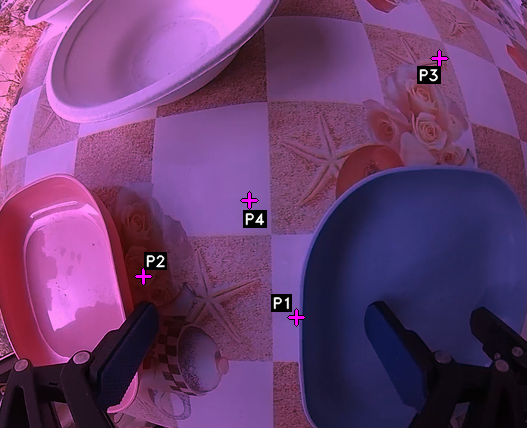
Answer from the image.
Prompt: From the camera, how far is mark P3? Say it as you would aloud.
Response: thirteen centimetres

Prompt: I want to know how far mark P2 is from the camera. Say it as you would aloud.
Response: fourteen centimetres

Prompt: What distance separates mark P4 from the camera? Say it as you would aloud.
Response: fourteen centimetres

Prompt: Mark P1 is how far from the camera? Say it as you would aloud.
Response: thirteen centimetres

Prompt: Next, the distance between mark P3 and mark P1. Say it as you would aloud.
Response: twenty-two centimetres

